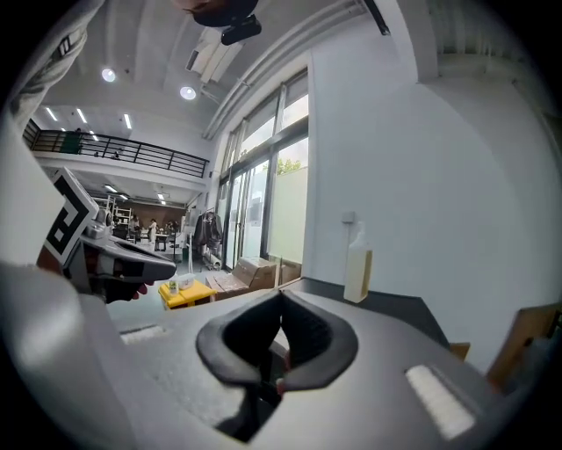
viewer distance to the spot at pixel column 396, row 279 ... 615 millimeters.
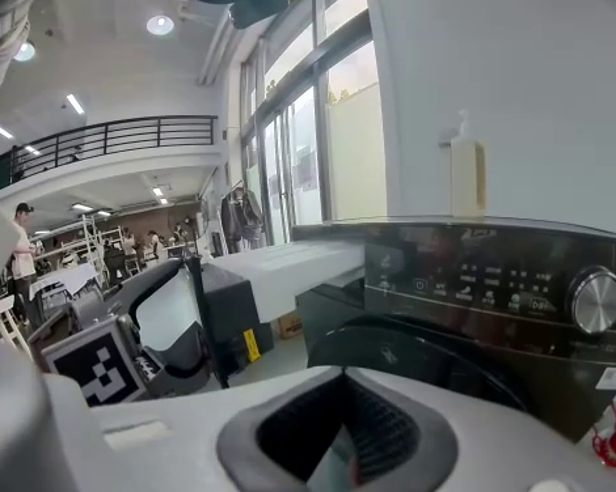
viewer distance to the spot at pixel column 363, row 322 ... 277 millimeters.
